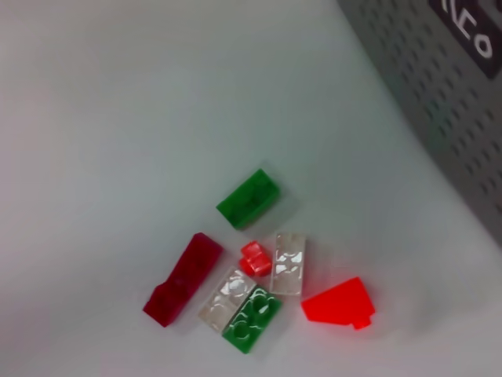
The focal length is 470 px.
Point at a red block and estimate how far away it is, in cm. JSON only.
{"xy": [169, 298], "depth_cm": 24.7}
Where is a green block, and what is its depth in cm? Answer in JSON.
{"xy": [256, 194], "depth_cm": 25.5}
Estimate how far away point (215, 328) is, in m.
0.239
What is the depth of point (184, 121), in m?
0.274
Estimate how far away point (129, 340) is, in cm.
24.9
